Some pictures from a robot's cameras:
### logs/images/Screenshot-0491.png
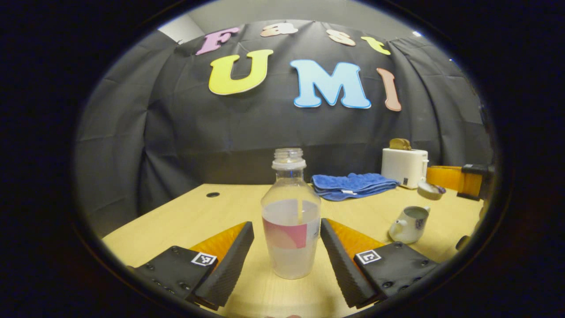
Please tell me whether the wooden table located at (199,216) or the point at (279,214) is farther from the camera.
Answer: the wooden table located at (199,216)
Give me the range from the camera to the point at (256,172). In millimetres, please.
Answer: ~628 millimetres
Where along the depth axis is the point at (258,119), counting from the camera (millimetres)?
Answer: ~590 millimetres
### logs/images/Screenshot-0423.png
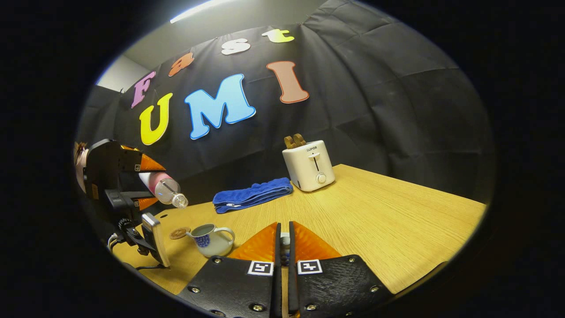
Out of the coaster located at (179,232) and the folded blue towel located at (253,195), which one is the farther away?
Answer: the folded blue towel
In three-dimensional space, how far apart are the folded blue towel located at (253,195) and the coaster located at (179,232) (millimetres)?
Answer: ~314 millimetres
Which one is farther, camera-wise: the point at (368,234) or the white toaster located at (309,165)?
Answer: the white toaster located at (309,165)
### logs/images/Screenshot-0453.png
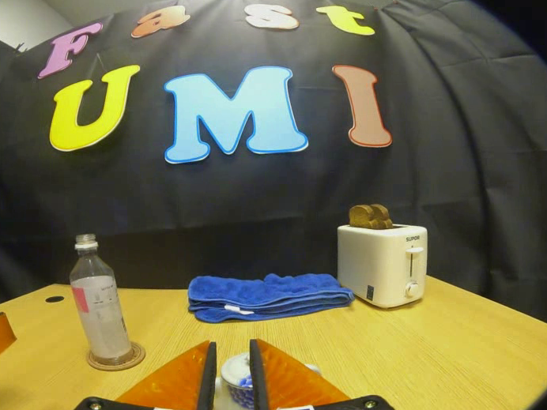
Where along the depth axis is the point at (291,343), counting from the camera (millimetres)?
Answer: ~320 millimetres
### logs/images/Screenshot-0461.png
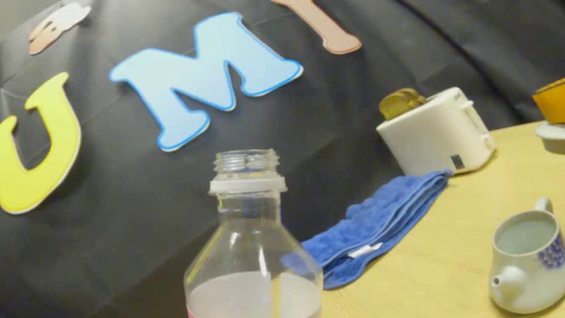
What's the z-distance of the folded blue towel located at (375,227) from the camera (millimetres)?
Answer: ~458 millimetres
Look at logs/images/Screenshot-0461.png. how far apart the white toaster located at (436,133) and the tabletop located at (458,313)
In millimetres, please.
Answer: ~404 millimetres
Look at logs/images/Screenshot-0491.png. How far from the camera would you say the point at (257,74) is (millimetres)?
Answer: ~560 millimetres
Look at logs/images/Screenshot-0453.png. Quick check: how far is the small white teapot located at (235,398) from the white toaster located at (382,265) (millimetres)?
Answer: ~375 millimetres
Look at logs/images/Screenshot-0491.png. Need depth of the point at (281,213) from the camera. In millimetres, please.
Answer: ~114 millimetres
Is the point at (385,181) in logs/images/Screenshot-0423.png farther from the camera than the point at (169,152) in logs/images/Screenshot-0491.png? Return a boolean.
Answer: false
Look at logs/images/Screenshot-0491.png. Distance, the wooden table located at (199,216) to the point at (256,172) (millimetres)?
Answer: ~343 millimetres
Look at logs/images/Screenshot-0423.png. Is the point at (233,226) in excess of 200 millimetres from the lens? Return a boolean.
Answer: true
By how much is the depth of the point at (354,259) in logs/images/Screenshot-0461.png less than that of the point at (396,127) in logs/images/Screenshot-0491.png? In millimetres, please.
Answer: 178 millimetres
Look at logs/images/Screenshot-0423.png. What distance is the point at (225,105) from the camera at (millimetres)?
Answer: ~634 millimetres
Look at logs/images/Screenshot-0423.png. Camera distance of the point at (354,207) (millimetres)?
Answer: ~260 millimetres
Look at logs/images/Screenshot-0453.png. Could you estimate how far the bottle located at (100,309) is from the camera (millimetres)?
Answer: ~225 millimetres
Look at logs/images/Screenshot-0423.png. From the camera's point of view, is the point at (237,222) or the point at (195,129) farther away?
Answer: the point at (195,129)
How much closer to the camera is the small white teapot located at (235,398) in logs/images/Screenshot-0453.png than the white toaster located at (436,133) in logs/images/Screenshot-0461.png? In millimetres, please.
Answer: 355 millimetres
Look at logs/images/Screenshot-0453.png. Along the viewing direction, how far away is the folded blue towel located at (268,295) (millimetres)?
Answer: ~481 millimetres
